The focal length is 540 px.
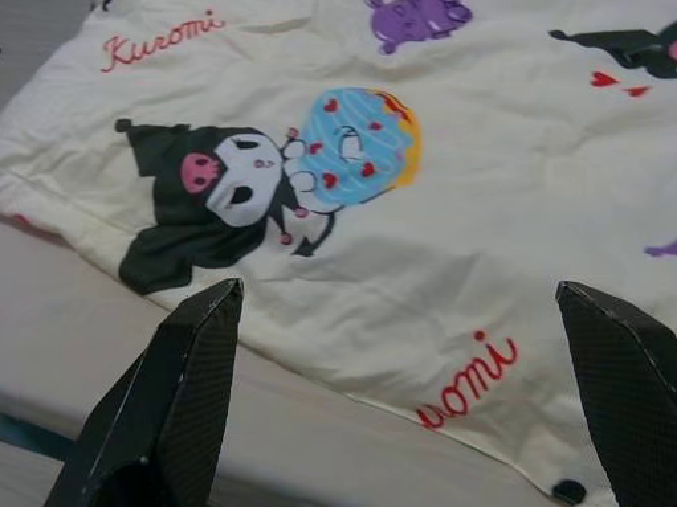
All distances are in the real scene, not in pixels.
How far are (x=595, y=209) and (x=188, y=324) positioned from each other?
0.37 metres

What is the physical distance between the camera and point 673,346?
3.23 inches

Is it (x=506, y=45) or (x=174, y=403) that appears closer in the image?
(x=174, y=403)

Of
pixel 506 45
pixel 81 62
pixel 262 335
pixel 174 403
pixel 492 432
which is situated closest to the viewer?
pixel 174 403

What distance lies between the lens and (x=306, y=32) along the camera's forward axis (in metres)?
0.55

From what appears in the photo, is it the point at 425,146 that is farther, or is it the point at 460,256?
the point at 425,146

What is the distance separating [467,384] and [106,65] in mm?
491

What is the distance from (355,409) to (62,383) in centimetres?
24.9

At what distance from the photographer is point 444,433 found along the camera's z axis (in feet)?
1.27

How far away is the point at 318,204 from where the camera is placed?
0.44 meters

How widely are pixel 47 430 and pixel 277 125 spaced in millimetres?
337

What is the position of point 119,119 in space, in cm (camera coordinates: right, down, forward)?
(-21.2, -13.0, 53.3)

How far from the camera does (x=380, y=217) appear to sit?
0.42 m

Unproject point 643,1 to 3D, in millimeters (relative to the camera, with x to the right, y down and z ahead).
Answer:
(292, -241, 500)

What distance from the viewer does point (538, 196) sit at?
408mm

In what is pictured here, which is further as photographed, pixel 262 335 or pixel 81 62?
pixel 81 62

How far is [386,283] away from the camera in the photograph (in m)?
0.40

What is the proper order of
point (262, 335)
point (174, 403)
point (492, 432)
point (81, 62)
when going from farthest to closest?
point (81, 62) > point (262, 335) > point (492, 432) > point (174, 403)

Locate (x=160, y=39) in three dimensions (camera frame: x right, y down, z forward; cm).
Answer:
(-19.0, -22.9, 58.0)

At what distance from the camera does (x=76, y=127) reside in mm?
539

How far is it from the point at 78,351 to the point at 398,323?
0.28m

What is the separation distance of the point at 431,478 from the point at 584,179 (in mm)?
249

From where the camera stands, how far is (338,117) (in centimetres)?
49.0
